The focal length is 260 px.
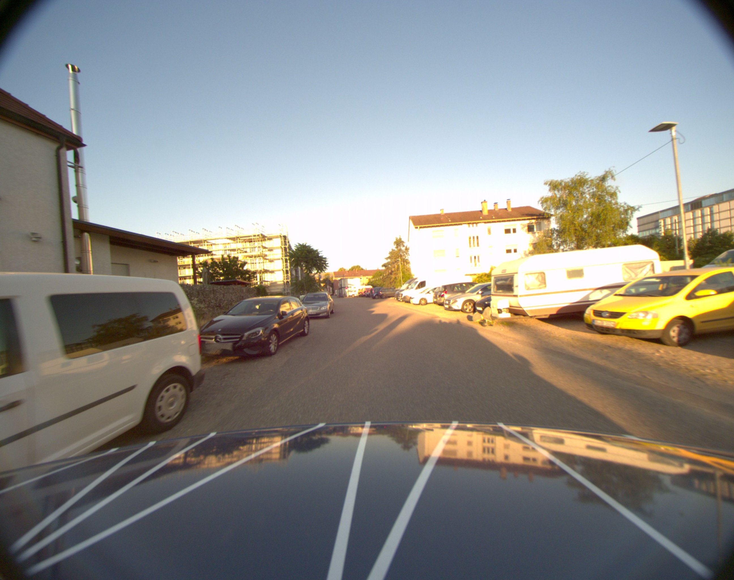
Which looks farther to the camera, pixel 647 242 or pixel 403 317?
pixel 647 242

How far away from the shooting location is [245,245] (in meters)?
47.4

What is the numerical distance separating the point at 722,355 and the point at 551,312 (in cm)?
359

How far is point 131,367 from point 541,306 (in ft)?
32.7

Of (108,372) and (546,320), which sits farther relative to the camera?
(546,320)

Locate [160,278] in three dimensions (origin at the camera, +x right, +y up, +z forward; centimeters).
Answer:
(-921, 63, 1142)

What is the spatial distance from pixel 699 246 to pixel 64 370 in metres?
97.3

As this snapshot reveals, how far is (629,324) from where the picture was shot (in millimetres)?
5553

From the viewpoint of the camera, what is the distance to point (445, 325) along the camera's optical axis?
429 inches

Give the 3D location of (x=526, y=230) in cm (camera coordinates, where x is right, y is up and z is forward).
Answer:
(2163, 857, 3529)

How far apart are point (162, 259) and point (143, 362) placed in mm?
11359

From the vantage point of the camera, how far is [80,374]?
2.16 metres

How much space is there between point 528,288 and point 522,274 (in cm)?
51

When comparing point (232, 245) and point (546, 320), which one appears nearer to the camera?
point (546, 320)

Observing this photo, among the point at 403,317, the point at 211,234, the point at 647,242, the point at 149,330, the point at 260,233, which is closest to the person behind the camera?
the point at 149,330

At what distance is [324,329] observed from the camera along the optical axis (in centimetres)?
1122

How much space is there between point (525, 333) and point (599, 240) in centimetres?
2518

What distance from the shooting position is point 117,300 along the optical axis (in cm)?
266

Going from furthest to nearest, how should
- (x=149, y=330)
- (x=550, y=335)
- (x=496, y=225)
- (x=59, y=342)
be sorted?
1. (x=496, y=225)
2. (x=550, y=335)
3. (x=149, y=330)
4. (x=59, y=342)

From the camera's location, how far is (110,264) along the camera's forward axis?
9351mm

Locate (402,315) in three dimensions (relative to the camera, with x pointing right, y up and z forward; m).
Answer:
(2.06, -1.38, 15.56)

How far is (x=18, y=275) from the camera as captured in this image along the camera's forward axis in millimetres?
6452

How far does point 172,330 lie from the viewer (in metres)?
3.31
